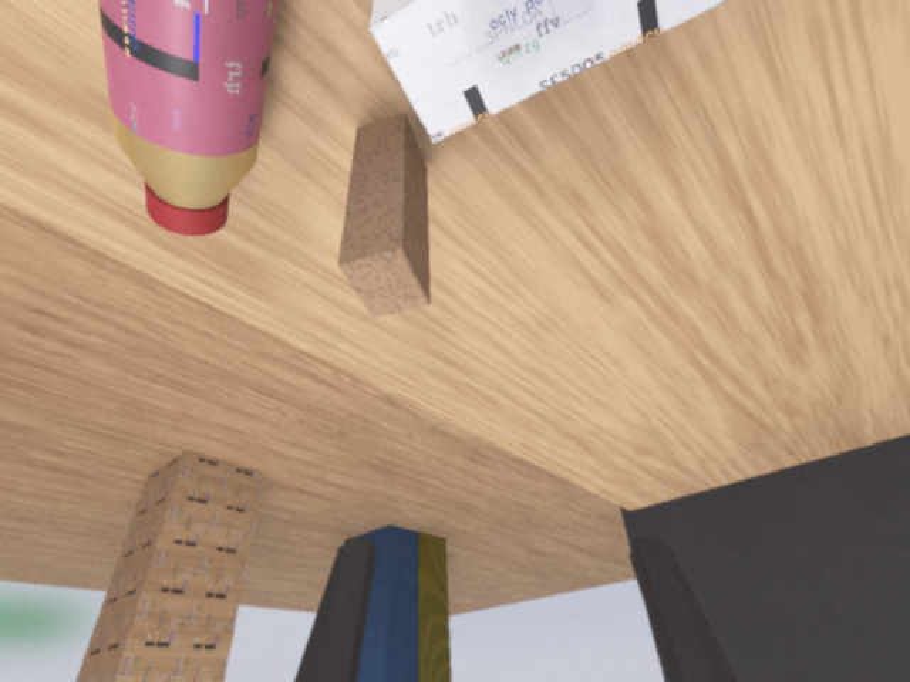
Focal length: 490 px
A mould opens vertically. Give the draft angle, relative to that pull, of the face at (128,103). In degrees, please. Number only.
58

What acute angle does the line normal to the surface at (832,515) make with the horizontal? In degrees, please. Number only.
0

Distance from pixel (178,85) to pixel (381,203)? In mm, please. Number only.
67

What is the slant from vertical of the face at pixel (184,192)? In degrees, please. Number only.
63

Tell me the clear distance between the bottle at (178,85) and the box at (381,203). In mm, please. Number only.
34

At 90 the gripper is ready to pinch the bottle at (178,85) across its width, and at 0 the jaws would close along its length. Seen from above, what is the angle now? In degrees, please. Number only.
65

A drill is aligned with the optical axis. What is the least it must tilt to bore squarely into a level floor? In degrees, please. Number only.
53

